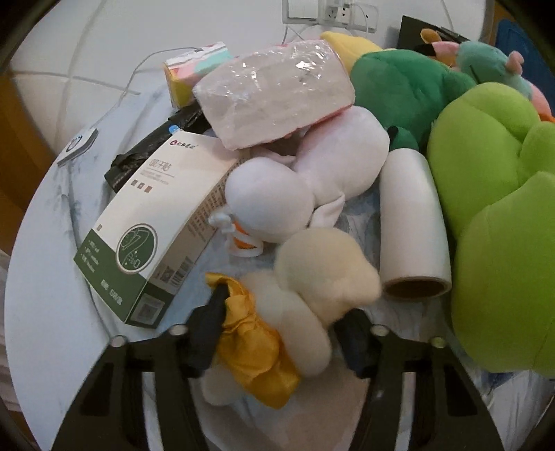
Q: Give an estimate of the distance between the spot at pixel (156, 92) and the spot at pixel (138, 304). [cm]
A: 40.5cm
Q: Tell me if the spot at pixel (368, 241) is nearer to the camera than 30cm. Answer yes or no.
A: Yes
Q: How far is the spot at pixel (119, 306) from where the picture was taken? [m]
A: 0.089m
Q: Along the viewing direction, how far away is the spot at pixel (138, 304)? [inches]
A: 3.7in
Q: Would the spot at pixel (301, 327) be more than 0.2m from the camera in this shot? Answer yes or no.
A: No
